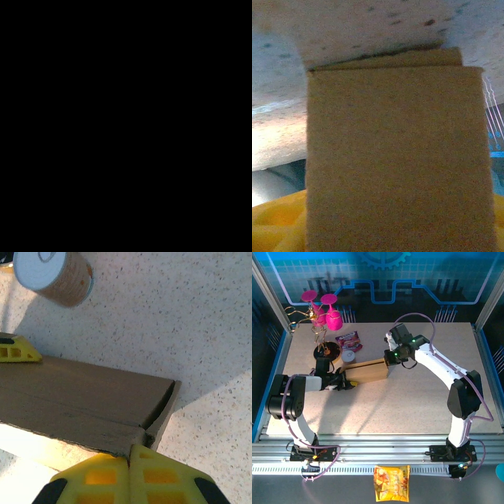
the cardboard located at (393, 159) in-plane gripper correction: left by 1 millimetre, up by 40 millimetres
